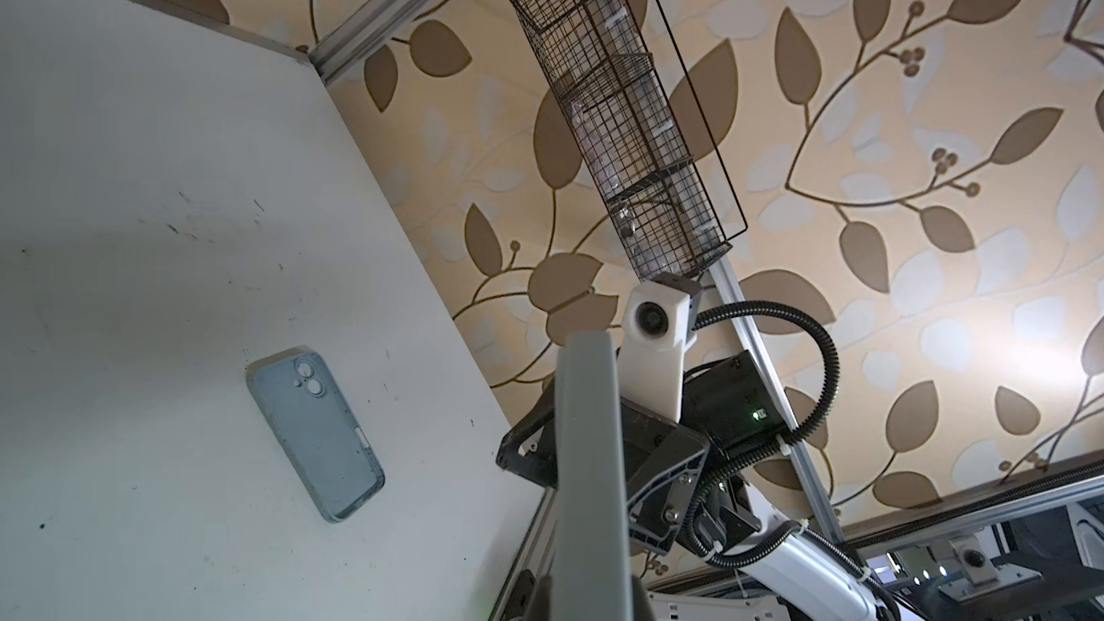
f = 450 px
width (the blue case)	2.8 inches
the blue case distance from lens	16.7 inches
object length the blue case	6.1 inches
